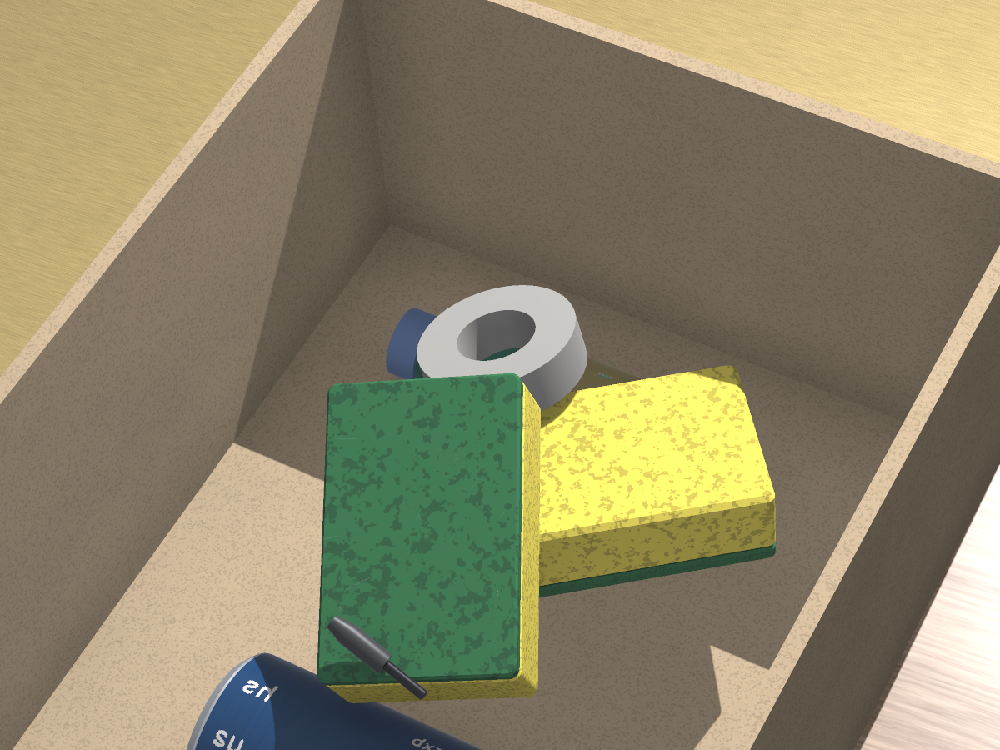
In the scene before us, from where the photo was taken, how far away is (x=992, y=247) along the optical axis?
3.252 ft

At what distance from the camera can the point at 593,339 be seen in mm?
1136

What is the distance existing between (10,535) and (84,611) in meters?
0.088

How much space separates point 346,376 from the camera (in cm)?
113.1

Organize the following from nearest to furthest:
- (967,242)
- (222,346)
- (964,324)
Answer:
1. (964,324)
2. (967,242)
3. (222,346)

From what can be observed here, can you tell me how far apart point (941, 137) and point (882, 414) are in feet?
3.665

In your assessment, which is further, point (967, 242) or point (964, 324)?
point (967, 242)

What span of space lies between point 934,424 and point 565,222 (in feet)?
0.821

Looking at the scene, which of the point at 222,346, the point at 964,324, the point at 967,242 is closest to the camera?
the point at 964,324

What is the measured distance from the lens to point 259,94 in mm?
1017

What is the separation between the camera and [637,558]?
0.988 metres

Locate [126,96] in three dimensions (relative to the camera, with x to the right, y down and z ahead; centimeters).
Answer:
(-32.2, -24.0, 225.6)

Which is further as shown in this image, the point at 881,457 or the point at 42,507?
the point at 881,457

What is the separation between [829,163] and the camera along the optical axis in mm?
1002

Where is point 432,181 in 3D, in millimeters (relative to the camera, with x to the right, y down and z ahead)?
(-29, -84, 1140)

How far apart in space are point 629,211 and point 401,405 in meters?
0.177

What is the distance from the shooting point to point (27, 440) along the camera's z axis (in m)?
0.948

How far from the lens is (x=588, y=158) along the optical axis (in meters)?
1.074

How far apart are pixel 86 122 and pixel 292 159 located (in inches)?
47.75

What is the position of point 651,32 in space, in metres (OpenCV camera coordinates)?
(0.131, -0.298, 2.271)

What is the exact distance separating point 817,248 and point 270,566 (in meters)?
0.257

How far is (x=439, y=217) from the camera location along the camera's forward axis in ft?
3.800
